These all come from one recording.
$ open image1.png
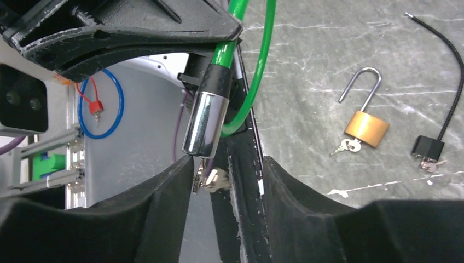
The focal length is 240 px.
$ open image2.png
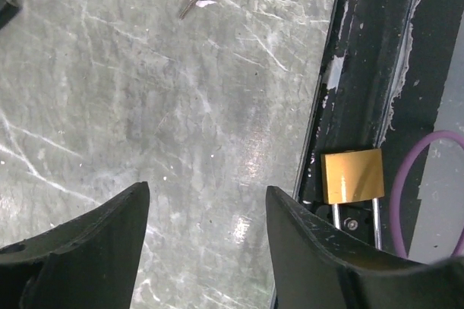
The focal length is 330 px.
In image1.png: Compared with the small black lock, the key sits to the left in the photo.
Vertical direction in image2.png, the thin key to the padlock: down.
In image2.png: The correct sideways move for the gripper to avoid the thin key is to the right.
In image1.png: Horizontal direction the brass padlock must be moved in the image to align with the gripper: left.
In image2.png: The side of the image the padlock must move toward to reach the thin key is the left.
